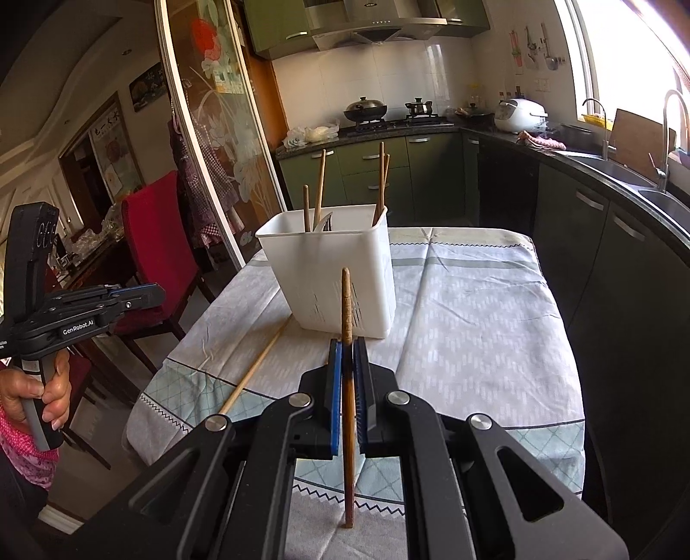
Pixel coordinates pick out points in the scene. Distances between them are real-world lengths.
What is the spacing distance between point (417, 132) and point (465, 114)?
1.302 feet

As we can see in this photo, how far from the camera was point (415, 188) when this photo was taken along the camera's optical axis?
1.741 meters

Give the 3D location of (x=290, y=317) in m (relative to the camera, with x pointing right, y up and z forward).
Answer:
(-0.080, -0.052, 0.407)

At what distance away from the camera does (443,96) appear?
1714 millimetres

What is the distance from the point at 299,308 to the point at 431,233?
0.321 meters

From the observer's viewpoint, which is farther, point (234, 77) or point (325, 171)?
point (325, 171)

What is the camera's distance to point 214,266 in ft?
7.169

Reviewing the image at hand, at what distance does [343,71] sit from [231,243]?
1.746 meters

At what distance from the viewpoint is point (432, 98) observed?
173.6 cm

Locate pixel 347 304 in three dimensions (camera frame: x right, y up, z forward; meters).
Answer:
(0.003, -0.011, 0.142)

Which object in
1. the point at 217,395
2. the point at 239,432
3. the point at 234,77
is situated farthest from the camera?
the point at 234,77

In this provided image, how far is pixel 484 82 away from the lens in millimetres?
1471

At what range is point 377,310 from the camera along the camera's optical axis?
30.0cm

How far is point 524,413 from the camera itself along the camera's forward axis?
0.667 feet

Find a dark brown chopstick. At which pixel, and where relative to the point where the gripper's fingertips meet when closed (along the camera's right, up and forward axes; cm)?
(346,310), offset (0.1, 2.3, 0.9)

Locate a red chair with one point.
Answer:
(155, 249)

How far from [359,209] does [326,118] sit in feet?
6.832

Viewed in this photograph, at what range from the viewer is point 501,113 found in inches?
42.76

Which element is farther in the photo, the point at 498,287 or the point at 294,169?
the point at 294,169
